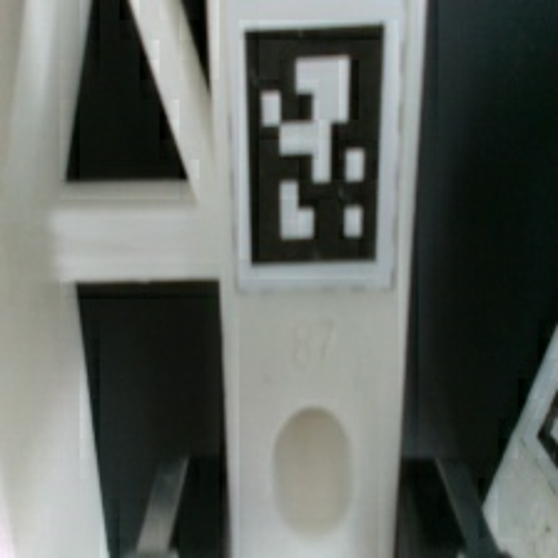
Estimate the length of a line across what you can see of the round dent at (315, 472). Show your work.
Real span: about 1.2 cm
Opposite edges: (275, 472), (349, 472)
Span in the image = 349 - 275 = 74 px
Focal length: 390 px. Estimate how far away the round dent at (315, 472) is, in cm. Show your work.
Distance = focal length * real span / span in the image = 390 * 1.2 / 74 = 6.3 cm
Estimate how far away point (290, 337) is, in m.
0.07
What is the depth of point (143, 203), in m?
0.07
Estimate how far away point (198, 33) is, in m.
0.08
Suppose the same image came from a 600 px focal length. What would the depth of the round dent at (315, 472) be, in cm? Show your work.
Distance = focal length * real span / span in the image = 600 * 1.2 / 74 = 9.7 cm
